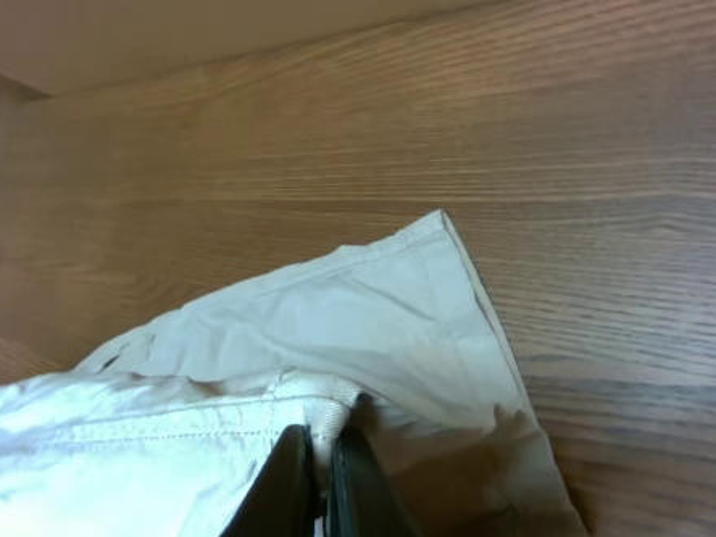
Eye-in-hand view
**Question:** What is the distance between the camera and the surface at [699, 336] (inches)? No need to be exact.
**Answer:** 11 in or so.

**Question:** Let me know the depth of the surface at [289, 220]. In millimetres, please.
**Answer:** Close to 462 mm.

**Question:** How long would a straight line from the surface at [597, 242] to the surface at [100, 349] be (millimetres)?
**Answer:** ~504 mm

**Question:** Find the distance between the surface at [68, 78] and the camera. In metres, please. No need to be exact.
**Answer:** Maybe 0.71 m.

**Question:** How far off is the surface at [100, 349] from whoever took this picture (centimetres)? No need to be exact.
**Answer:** The camera is 56 cm from the surface at [100, 349].

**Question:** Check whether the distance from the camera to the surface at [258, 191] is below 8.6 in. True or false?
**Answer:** false

